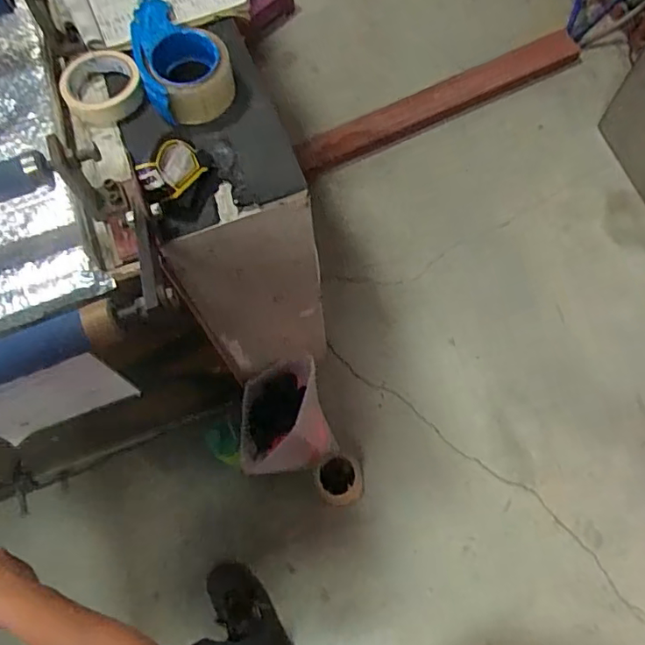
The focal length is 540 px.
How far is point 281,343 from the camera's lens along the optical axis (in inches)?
37.35

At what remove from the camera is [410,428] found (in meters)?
1.23

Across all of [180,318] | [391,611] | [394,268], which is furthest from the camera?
[394,268]

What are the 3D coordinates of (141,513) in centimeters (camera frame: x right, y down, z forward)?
(-40.9, 43.3, 122.4)

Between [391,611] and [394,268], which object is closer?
[391,611]

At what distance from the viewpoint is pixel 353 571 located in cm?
118.6

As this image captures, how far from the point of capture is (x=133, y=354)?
2.491 ft

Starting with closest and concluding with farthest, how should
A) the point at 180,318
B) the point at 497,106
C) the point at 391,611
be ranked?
the point at 180,318
the point at 391,611
the point at 497,106

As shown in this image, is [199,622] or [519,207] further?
[519,207]

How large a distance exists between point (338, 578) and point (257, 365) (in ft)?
1.80

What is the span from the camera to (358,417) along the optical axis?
1237 mm

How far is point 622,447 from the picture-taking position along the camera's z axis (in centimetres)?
123.2

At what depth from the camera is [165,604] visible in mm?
1180

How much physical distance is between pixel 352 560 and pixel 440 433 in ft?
1.12

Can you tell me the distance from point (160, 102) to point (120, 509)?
0.93m

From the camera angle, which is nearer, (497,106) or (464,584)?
(464,584)

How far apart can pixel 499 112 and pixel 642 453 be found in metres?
0.98

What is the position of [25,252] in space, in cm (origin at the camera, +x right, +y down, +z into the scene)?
(-32.4, -7.6, 59.2)

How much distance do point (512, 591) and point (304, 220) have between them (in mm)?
939

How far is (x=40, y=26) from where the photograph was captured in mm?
697

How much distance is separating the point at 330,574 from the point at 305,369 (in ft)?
1.56

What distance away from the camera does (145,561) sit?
120.8 cm

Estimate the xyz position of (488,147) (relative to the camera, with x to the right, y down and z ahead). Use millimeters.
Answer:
(464, -488, 1512)
